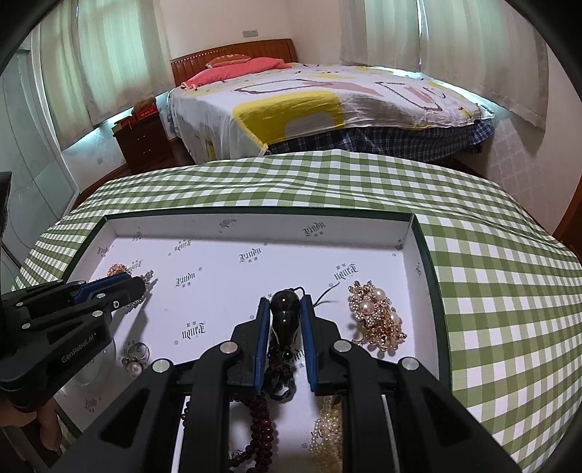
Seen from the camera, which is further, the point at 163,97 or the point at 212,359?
the point at 163,97

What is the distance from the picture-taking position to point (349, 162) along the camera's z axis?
29.6 cm

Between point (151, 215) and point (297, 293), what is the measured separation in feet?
0.527

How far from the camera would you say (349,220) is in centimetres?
15.8

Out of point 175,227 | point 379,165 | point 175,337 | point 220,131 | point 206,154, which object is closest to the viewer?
point 175,337

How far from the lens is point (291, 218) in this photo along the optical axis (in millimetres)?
167

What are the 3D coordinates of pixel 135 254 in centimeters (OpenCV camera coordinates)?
(-15.7, 0.4, 20.0)

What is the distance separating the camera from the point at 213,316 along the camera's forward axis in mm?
147

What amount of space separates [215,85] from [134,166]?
106.7 cm

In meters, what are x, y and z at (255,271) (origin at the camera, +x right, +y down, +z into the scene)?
(-0.021, 0.016, 0.168)

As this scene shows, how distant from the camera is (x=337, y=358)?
71 millimetres

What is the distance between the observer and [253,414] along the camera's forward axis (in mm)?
93

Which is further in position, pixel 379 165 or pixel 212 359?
pixel 379 165

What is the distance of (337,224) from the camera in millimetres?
163

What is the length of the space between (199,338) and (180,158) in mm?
1943

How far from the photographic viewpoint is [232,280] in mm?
165

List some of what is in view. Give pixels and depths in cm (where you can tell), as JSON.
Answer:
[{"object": "tray", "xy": [254, 211], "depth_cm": 17.0}, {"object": "pearl ring", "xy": [134, 360]}, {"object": "pearl strand", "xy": [327, 436]}, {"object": "dark pendant bead", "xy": [285, 313], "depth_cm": 11.5}, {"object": "pale bangle", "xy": [91, 371]}]

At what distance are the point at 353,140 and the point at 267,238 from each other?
0.352m
